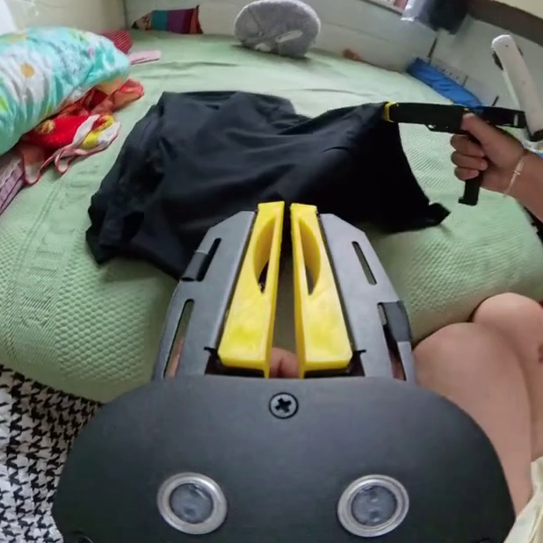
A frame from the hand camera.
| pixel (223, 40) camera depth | 95 cm |
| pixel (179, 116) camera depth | 34 cm |
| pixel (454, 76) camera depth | 107 cm |
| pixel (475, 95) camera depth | 98 cm |
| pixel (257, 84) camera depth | 58 cm |
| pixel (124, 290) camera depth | 25 cm |
